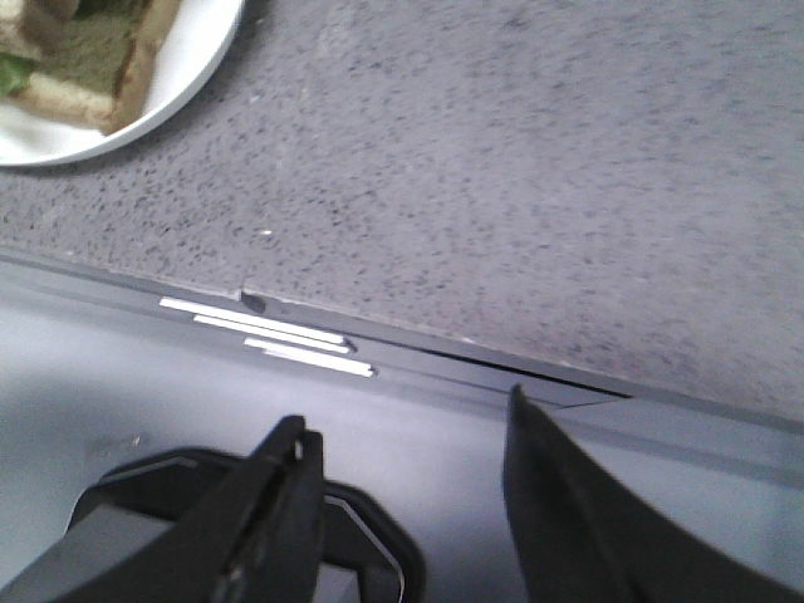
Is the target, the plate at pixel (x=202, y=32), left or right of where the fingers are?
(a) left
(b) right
a
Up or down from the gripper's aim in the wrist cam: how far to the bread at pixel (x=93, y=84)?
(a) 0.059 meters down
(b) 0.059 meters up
b
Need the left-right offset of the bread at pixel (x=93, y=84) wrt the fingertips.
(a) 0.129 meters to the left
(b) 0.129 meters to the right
a
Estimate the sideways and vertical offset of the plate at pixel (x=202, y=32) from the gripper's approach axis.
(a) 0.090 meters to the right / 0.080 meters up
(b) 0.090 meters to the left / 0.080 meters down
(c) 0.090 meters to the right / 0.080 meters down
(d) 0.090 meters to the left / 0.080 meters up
d
